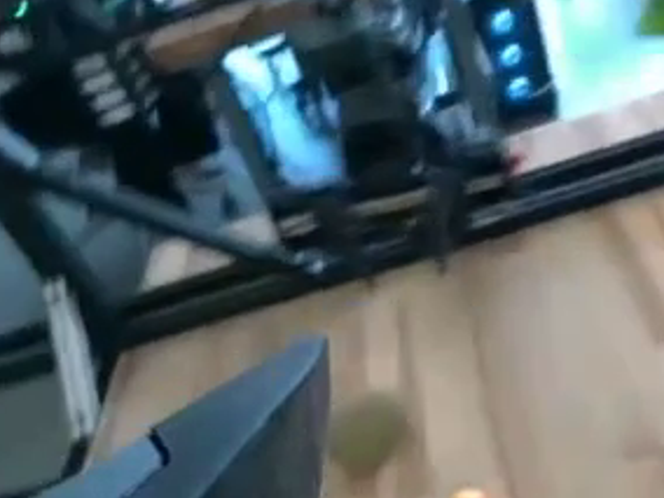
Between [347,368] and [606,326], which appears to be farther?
[347,368]

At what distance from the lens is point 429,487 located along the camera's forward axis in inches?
22.13

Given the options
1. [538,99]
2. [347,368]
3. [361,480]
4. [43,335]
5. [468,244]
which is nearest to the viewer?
[361,480]

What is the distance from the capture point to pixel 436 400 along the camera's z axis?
62.6 cm

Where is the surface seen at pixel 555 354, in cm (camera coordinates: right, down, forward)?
(18.5, 8.7, 61.3)

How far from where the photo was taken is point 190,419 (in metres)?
0.083

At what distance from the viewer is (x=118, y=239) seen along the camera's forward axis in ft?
2.906

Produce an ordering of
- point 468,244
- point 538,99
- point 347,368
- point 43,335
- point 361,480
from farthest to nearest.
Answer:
point 538,99, point 43,335, point 468,244, point 347,368, point 361,480

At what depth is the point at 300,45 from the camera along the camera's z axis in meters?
0.579

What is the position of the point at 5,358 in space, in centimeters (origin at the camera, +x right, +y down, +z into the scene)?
(-35.5, 12.1, 90.5)

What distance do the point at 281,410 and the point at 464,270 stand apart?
0.672 metres

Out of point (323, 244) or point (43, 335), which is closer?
point (323, 244)

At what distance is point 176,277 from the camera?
91.0 centimetres

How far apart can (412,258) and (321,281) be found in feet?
0.322

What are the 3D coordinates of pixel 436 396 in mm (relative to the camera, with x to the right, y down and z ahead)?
(87, 122, 630)

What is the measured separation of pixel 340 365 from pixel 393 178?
208 mm

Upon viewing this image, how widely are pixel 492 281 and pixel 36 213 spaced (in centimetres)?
42.7

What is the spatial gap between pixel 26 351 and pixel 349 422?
0.465 m

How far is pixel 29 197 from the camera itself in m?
0.741

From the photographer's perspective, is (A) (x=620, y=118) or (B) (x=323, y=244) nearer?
(B) (x=323, y=244)

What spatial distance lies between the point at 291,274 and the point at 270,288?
26 millimetres

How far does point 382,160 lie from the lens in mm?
574

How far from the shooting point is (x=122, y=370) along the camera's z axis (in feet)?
2.700
